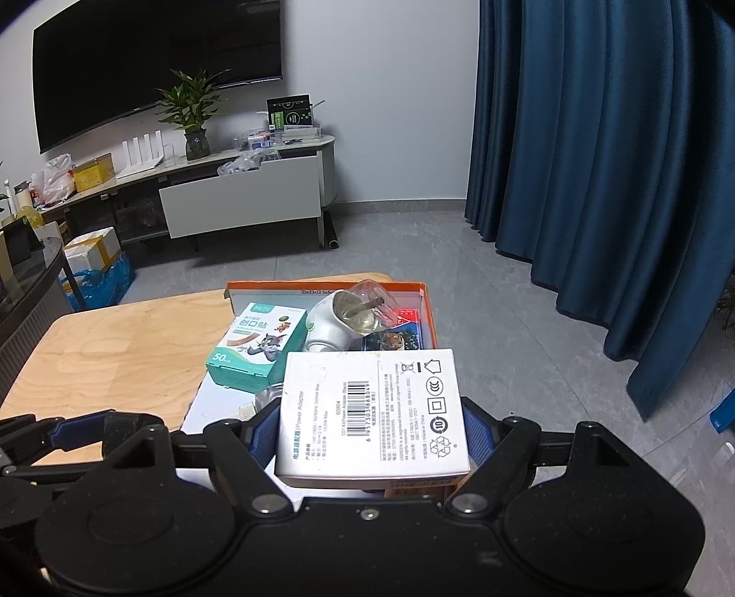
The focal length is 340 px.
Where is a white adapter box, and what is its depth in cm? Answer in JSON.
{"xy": [372, 413], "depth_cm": 12.1}
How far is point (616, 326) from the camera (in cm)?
84.0
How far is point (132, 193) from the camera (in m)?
1.11
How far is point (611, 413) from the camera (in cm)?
71.1
